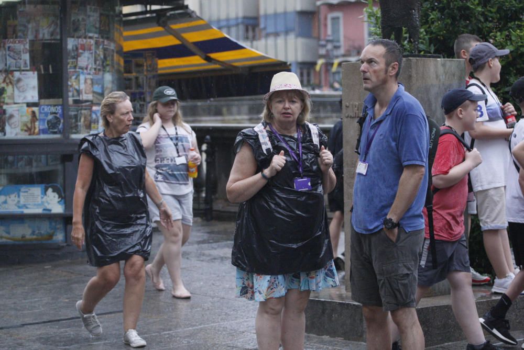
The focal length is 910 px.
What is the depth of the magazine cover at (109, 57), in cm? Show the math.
Opposite edges: (109, 40), (108, 71)
Physical span ≈ 35.8 cm
Apparent span = sqrt((109 - 108)^2 + (71 - 40)^2) = 31 px
Distance from the camera = focal length * physical span / apparent span = 910 * 35.8 / 31 = 1050.9 cm
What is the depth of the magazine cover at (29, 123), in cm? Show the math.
Opposite edges: (29, 106), (29, 135)
Physical span ≈ 32.0 cm
Apparent span = 135 - 106 = 29 px
Distance from the camera = focal length * physical span / apparent span = 910 * 32.0 / 29 = 1004.1 cm
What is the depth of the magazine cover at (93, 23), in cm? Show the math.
Opposite edges: (93, 5), (92, 36)
Physical span ≈ 35.0 cm
Apparent span = sqrt((93 - 92)^2 + (36 - 5)^2) = 31 px
Distance from the camera = focal length * physical span / apparent span = 910 * 35.0 / 31 = 1027.4 cm
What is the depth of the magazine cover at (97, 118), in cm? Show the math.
Opposite edges: (97, 105), (97, 132)
Physical span ≈ 30.3 cm
Apparent span = 132 - 105 = 27 px
Distance from the camera = focal length * physical span / apparent span = 910 * 30.3 / 27 = 1021.2 cm
